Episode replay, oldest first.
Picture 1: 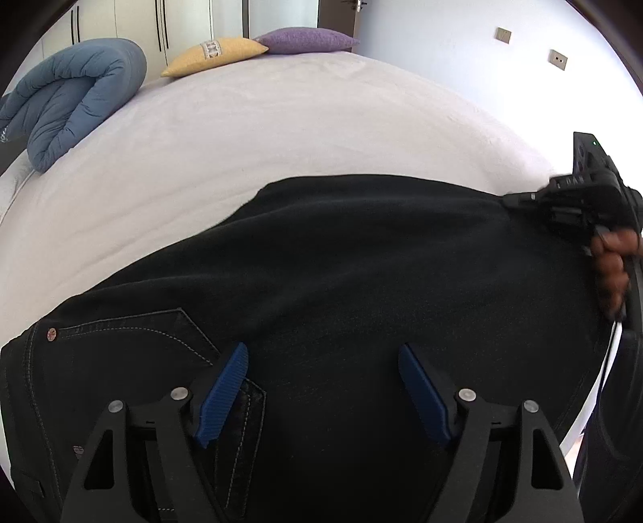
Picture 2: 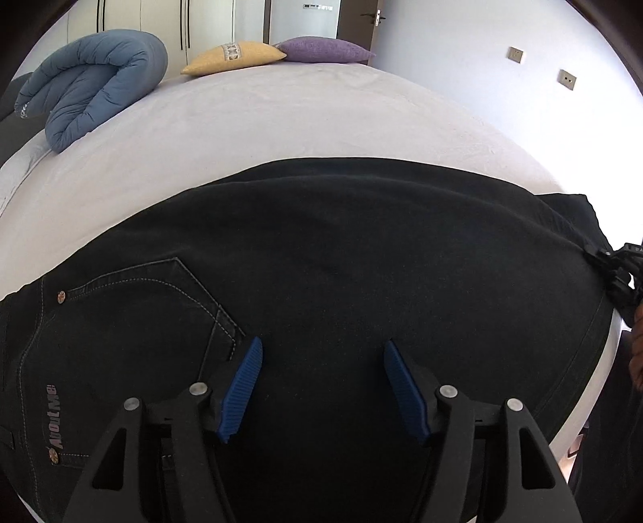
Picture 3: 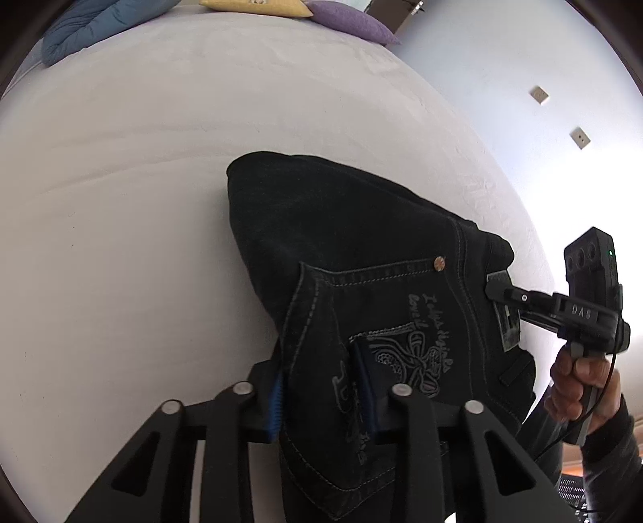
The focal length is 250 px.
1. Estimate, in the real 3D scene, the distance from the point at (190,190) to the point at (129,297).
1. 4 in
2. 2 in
1. 4 in
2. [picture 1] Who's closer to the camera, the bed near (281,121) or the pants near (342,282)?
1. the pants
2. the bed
1. the pants
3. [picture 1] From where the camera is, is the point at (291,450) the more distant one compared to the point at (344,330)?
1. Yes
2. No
2. No
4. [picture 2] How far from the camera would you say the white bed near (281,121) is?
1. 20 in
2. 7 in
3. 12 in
3. 12 in
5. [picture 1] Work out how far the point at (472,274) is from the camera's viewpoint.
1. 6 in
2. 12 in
1. 6 in
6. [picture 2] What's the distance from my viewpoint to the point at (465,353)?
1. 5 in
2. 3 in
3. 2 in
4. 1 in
1. 5 in
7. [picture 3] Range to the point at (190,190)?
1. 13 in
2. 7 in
2. 7 in
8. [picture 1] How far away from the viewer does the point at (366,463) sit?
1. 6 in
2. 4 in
2. 4 in
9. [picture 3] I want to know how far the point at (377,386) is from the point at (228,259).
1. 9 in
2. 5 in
2. 5 in
